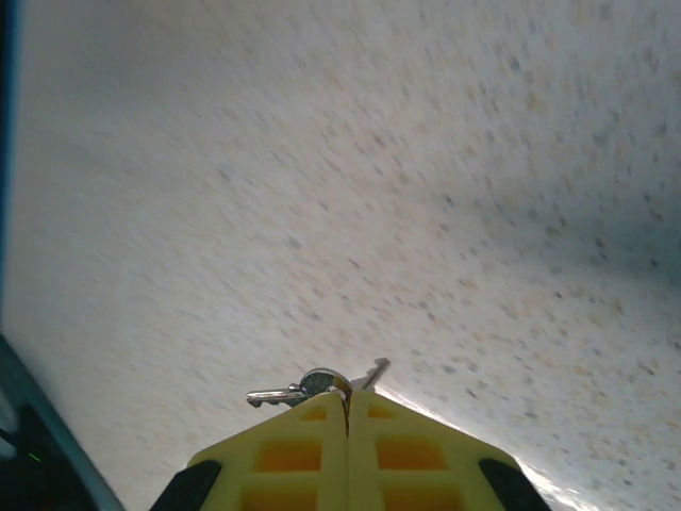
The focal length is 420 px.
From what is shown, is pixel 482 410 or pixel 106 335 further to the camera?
pixel 106 335

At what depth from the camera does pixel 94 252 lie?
368mm

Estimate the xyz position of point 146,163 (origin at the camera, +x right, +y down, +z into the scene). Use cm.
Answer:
(-14.5, -7.2, 30.8)

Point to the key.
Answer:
(279, 397)

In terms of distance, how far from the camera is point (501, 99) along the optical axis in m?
0.148

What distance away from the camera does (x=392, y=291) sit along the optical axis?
0.177m

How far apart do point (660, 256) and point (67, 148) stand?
0.475m

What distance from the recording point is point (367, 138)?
0.184m

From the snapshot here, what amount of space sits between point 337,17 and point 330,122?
0.049 m

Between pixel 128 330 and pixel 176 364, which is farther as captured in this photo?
pixel 128 330

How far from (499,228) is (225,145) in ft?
0.560

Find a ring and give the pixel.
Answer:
[325,379]

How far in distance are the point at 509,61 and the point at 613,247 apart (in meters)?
0.073

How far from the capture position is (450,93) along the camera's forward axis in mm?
160

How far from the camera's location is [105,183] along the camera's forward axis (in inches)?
13.84

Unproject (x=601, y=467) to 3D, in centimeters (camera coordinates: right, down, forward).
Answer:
(8.2, 6.5, 13.0)

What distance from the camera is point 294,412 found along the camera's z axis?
0.263 ft

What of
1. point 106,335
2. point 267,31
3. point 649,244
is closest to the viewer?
point 649,244

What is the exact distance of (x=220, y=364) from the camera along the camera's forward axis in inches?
9.93
